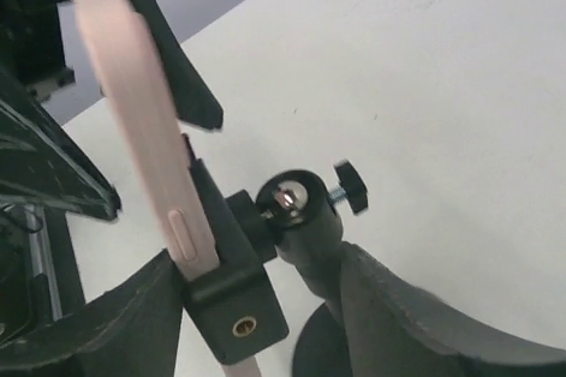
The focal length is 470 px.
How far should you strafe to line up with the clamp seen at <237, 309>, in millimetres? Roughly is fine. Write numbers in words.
Seven millimetres left
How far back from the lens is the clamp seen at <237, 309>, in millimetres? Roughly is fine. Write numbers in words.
One hundred thirty-one millimetres
